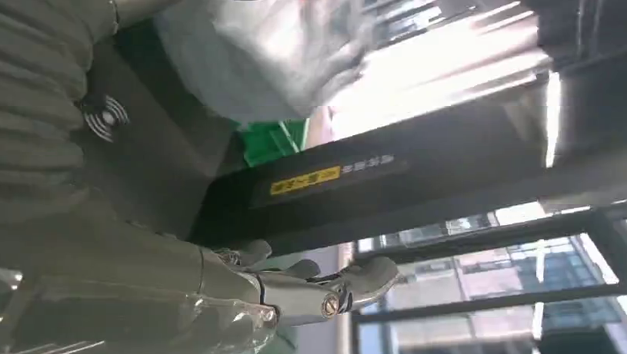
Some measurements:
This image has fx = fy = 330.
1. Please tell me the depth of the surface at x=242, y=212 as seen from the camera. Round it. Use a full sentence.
The camera sees the surface at x=242, y=212 at a depth of 43 cm.
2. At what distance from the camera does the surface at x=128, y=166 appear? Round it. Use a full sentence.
The z-distance from the camera to the surface at x=128, y=166 is 38 cm.
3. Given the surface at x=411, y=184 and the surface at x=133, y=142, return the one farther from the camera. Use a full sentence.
Out of the surface at x=411, y=184 and the surface at x=133, y=142, the one further from the camera is the surface at x=133, y=142.
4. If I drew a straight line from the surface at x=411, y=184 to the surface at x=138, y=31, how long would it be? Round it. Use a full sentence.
The distance separating the surface at x=411, y=184 and the surface at x=138, y=31 is roughly 40 cm.
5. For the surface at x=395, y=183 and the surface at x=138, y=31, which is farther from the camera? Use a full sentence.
Given the surface at x=395, y=183 and the surface at x=138, y=31, the farther one from the lens is the surface at x=138, y=31.
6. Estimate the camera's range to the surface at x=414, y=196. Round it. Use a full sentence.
The estimated depth of the surface at x=414, y=196 from the camera is 33 cm.
